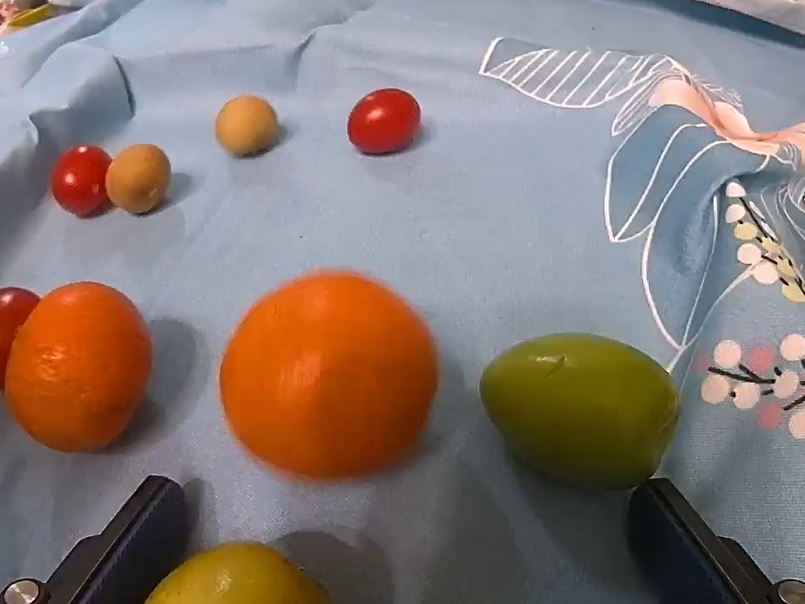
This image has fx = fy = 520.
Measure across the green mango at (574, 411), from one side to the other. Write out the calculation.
Real size ~ 3.2 cm
Edge pixels: (552, 478), (600, 336)
Apparent size = sqrt((600 - 552)**2 + (478 - 336)**2) = 150 px
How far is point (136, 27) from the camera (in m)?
0.311
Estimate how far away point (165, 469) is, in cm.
11.5
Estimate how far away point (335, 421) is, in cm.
9.6
